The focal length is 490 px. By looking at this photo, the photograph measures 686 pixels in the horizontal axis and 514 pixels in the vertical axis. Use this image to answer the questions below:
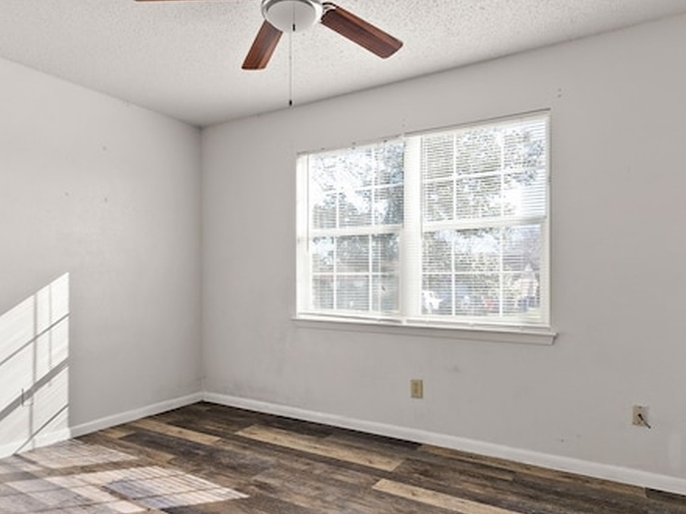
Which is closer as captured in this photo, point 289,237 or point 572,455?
point 572,455

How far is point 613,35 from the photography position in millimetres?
2981

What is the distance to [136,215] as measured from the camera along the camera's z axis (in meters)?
4.07

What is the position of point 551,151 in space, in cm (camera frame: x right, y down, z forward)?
(129, -65, 314)

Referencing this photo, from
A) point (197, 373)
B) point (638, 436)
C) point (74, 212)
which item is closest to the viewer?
point (638, 436)

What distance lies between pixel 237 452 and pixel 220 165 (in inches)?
103

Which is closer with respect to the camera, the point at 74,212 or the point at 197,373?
the point at 74,212

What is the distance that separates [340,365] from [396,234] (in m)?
1.13

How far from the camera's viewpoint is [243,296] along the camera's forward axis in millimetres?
4401

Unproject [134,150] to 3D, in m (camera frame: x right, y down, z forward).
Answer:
(-1.75, -0.89, 4.07)

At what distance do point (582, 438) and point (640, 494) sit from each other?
15.5 inches

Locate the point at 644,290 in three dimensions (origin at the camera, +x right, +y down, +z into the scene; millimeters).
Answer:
(1706, 195, 2840)

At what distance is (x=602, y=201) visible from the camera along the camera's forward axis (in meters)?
2.98

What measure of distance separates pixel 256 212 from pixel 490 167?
2.04 metres

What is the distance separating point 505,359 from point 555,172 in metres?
1.22

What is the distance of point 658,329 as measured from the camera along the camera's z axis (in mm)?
2796

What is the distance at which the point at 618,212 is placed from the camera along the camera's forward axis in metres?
2.93

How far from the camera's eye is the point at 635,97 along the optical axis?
2911 mm

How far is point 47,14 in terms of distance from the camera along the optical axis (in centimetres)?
267

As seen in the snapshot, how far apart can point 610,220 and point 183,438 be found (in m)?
3.21

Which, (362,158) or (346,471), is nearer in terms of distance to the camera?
(346,471)

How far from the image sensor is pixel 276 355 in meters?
4.18

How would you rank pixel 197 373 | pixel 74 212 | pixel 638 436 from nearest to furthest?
pixel 638 436
pixel 74 212
pixel 197 373
